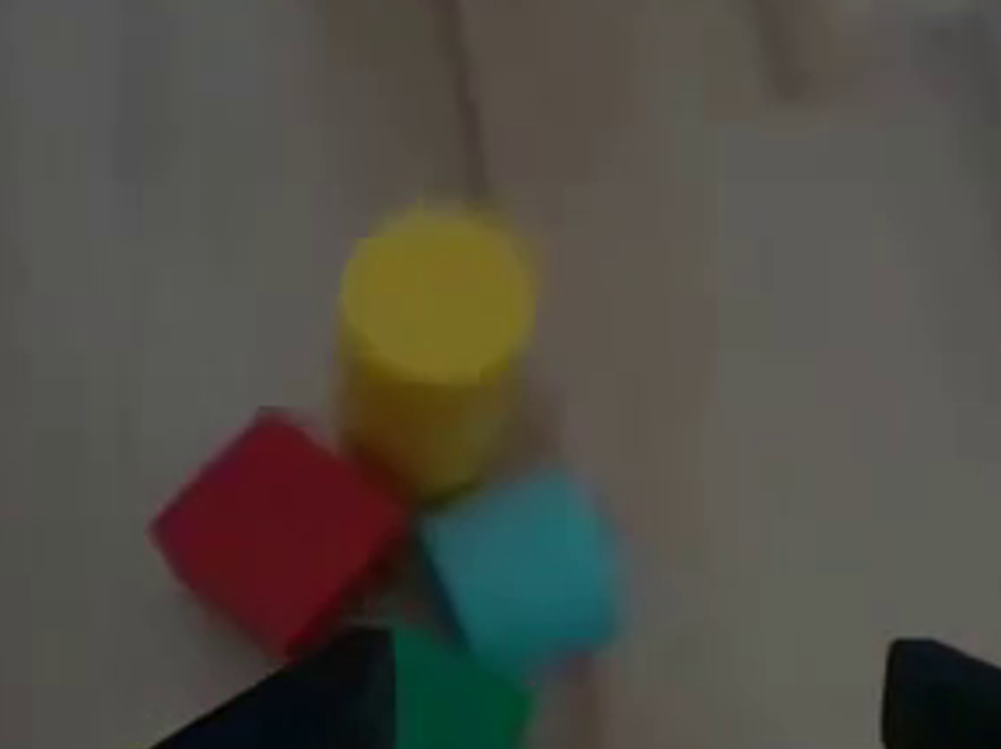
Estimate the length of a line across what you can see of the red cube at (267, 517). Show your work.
Real size ≈ 3.2 cm
Edge pixels: (210, 461), (349, 599)
Size in pixels = √((349 - 210)² + (599 - 461)²) = 196 px
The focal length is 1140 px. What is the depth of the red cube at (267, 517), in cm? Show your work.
Distance = focal length × real size / size in pixels = 1140 × 3.2 / 196 = 18.6 cm
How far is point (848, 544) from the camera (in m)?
0.233
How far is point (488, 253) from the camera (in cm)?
17.2
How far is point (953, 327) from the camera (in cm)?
25.4
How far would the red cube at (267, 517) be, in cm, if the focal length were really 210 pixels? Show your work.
Distance = focal length × real size / size in pixels = 210 × 3.2 / 196 = 3.4 cm
